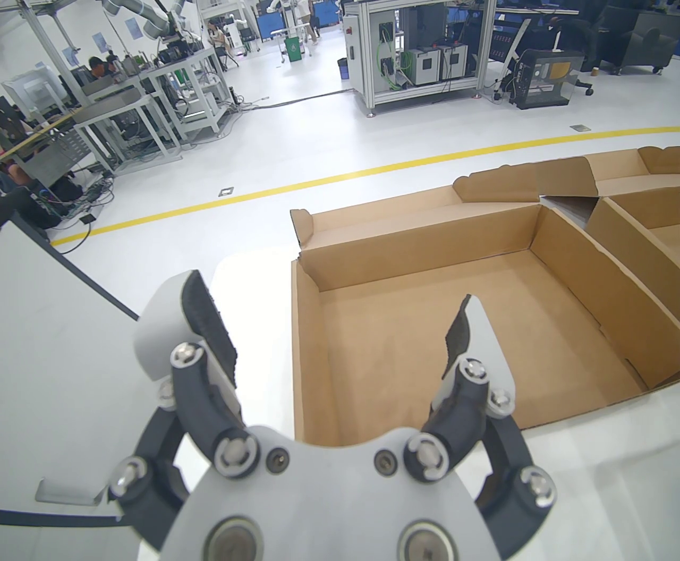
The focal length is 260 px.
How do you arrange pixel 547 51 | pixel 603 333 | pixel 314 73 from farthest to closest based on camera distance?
pixel 314 73
pixel 547 51
pixel 603 333

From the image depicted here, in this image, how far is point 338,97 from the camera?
3448 millimetres

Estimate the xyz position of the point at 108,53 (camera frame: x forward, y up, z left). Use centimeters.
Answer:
(345.1, 352.6, 342.0)

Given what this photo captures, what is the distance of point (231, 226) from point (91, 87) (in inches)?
130.56

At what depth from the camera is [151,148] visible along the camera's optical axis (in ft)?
11.228

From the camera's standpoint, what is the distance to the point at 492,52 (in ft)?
8.226

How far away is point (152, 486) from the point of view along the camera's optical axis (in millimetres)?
62

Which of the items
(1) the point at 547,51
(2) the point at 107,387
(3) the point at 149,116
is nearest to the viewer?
(2) the point at 107,387

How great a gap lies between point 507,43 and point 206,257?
348.2 cm

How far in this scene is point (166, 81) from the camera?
2.919m

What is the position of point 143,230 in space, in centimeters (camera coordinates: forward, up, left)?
(210.1, 45.5, 159.7)

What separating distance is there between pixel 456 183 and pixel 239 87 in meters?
5.531

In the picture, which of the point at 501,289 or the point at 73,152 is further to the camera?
the point at 73,152

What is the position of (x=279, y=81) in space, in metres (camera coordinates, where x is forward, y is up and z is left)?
(4.388, 3.622, 0.935)

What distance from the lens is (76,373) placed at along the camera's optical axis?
0.413 metres

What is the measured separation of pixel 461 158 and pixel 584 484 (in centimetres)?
222.5

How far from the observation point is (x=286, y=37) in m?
4.681

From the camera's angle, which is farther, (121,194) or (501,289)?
(121,194)

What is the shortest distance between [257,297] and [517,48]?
11.947ft

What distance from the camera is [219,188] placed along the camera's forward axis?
7.587 feet

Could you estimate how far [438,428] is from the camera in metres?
0.069

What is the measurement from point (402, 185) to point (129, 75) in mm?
3759
